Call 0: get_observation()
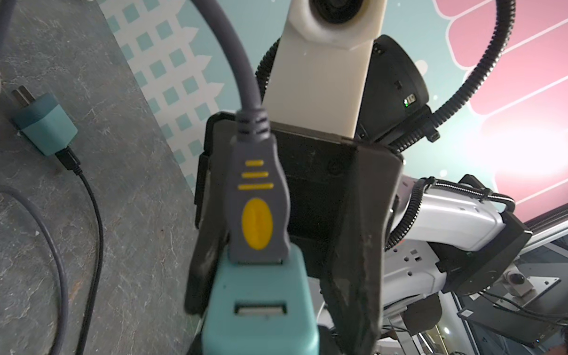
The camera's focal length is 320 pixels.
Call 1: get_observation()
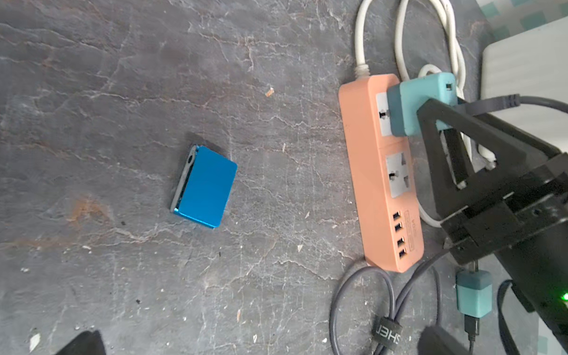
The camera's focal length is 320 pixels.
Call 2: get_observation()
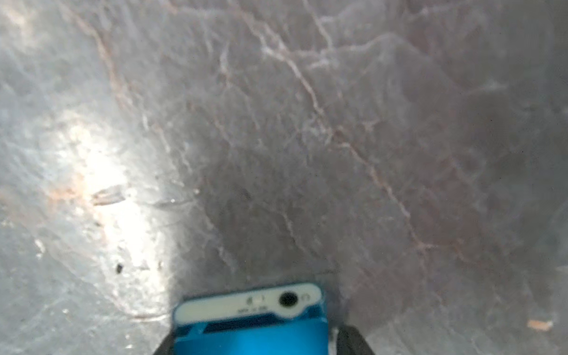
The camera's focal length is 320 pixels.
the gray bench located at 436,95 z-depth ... 7 centimeters.
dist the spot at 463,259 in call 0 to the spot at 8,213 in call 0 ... 47 centimeters.
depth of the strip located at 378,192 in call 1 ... 27 centimeters.
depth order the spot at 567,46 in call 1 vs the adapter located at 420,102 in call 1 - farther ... The spot at 567,46 in call 1.
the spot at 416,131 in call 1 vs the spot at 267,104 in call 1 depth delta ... 3 centimeters.
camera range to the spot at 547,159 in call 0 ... 75 centimeters.
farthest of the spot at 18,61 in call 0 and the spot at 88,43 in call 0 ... The spot at 88,43 in call 0.
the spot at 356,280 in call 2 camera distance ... 9 centimeters.
